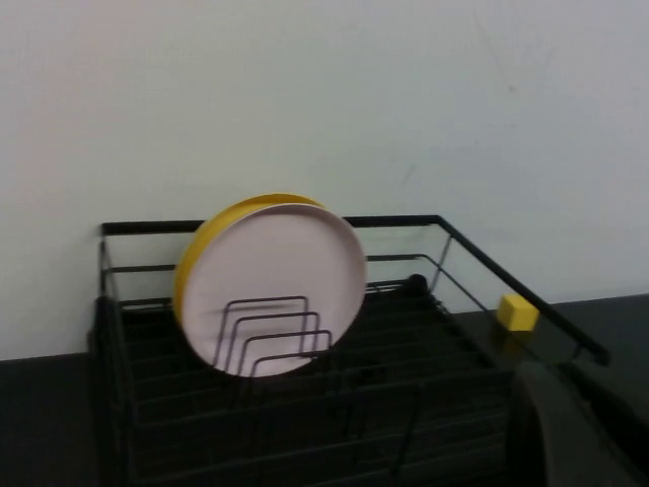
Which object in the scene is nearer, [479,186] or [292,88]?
[292,88]

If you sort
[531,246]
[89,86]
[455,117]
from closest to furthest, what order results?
[89,86] → [455,117] → [531,246]

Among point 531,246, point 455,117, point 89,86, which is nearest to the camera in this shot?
point 89,86

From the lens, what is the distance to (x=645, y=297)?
1.01 metres

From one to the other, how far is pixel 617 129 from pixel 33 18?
72.1 centimetres

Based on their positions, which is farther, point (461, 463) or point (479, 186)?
point (479, 186)

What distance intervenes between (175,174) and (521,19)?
0.42 metres

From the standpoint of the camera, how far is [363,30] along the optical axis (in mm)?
643

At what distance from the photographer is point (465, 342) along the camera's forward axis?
0.80 meters

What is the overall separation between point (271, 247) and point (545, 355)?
41.2cm

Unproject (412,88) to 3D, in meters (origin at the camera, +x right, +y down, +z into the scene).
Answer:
(0.103, -0.186, 0.697)

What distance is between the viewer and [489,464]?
0.60 m

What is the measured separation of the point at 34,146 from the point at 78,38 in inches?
4.40

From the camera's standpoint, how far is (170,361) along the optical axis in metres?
0.66

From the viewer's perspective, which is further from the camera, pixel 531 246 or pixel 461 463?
pixel 531 246

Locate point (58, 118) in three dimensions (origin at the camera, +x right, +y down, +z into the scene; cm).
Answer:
(-24.6, -12.6, 57.9)

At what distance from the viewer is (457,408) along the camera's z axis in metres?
0.67

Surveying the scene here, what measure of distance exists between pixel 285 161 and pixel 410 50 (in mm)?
182

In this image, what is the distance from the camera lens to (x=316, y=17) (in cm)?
62.0

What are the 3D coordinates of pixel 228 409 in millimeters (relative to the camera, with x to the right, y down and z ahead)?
(-92, 156, 610)

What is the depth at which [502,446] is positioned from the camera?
622 millimetres

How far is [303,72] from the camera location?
0.64m

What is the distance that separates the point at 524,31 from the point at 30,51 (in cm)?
52.1
